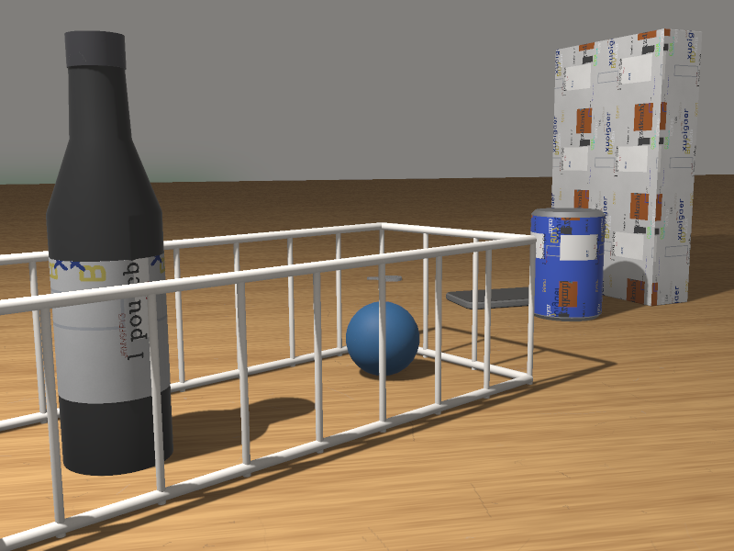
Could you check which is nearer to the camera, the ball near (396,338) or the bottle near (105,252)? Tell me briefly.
Going with the bottle.
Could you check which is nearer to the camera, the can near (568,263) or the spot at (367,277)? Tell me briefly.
Going with the can near (568,263).
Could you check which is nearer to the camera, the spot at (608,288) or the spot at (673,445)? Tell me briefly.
Going with the spot at (673,445).
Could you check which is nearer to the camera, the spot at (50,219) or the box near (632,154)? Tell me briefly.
Going with the spot at (50,219).
